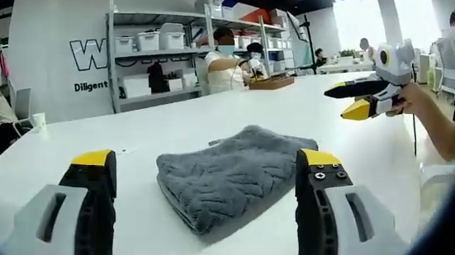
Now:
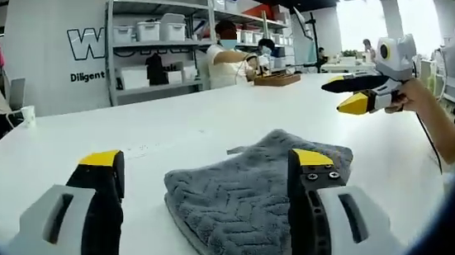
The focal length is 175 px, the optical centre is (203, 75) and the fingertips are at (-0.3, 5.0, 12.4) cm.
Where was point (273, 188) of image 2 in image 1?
[236, 166]
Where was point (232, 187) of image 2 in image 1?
[205, 165]
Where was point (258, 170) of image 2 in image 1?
[229, 155]
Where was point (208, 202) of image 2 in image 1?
[186, 175]
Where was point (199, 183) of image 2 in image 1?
[182, 163]
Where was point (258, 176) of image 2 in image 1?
[226, 158]
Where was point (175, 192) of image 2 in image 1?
[162, 168]
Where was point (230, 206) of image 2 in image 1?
[202, 177]
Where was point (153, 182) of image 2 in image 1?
[148, 168]
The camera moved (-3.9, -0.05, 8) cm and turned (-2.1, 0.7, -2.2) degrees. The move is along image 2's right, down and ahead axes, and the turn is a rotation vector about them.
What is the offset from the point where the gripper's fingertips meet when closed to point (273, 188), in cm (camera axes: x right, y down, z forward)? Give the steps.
In image 1: (236, 166)
Lens distortion: too large to triangulate
Depth ≈ 15.9 cm
Right of the camera ≈ 8.1 cm
Down from the camera ≈ 13.0 cm
Offset = (right, down, depth) - fingertips = (8.1, 13.0, 15.9) - (-0.3, 5.0, 12.4) = (8.4, 8.0, 3.5) cm
Between the fingers? no
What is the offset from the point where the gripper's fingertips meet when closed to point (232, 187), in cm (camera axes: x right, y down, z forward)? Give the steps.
In image 1: (205, 165)
Lens distortion: too large to triangulate
Depth ≈ 17.6 cm
Right of the camera ≈ 3.4 cm
Down from the camera ≈ 13.3 cm
Offset = (right, down, depth) - fingertips = (3.4, 13.3, 17.6) - (-0.3, 5.0, 12.4) = (3.7, 8.3, 5.2) cm
Between the fingers? no
